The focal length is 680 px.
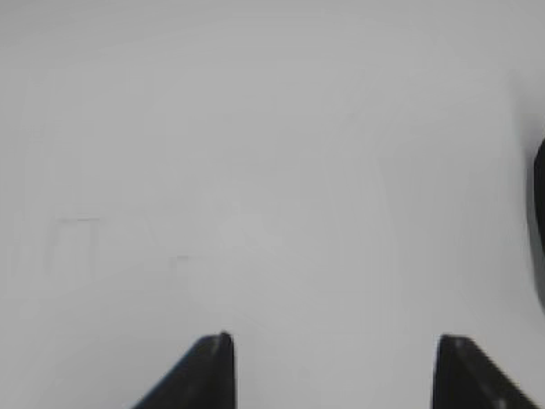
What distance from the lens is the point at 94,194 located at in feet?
1.61

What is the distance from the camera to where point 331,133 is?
53.1 centimetres

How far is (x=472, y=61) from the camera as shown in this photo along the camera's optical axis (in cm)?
59.1

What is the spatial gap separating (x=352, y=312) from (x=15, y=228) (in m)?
0.23

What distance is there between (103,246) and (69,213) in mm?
39

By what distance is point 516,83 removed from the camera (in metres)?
0.57

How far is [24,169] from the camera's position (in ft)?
1.66

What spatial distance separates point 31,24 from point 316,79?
261 millimetres

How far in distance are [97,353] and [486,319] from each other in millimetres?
235

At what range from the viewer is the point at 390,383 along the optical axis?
38.7cm

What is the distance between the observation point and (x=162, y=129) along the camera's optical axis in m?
0.53

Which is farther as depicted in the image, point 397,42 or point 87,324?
point 397,42

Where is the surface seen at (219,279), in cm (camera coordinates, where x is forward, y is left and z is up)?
(43.9, 3.4, -4.8)

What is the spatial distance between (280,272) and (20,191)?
195mm

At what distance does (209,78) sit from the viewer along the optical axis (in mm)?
577

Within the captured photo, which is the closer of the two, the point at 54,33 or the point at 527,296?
the point at 527,296

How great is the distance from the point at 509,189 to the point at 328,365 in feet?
0.65

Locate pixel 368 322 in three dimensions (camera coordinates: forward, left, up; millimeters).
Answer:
(415, -59, -73)

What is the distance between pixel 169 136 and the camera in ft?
1.74

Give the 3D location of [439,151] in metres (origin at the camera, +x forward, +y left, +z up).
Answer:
(0.516, -0.129, 0.041)
